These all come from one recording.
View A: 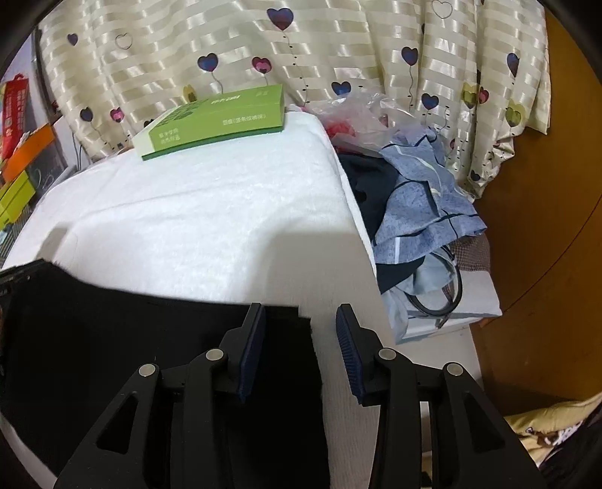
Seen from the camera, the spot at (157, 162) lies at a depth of 280 mm.
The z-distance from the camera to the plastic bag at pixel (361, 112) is 400 mm.
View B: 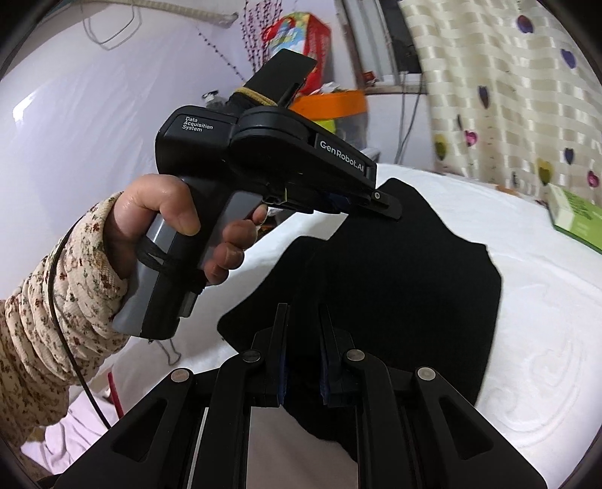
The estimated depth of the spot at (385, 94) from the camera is 581 mm.
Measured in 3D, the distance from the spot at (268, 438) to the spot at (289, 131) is 196 mm.
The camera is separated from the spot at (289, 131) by 84 mm.
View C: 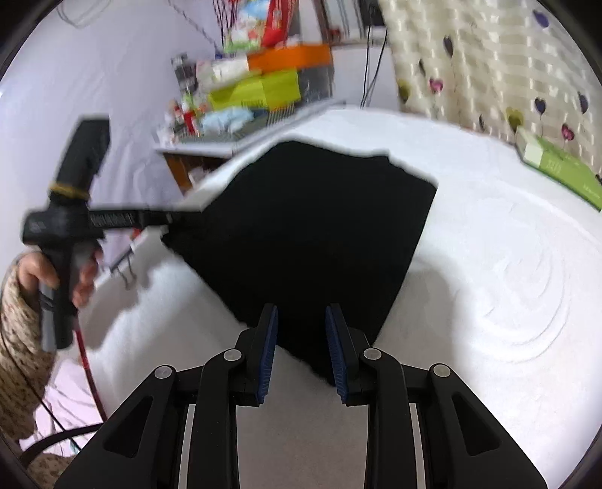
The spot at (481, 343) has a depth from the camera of 115 mm.
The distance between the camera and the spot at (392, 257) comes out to 169 mm.
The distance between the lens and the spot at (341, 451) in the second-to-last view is 117 mm.
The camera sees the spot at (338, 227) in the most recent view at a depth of 195 mm.
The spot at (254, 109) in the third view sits 511 mm from the camera.
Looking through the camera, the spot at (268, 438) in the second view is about 134 mm away.
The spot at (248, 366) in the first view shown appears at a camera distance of 76 mm.
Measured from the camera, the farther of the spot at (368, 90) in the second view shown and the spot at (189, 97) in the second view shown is the spot at (189, 97) in the second view shown.
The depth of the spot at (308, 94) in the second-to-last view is 580 mm.
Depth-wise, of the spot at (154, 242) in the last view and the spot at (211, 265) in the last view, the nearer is the spot at (211, 265) in the last view.
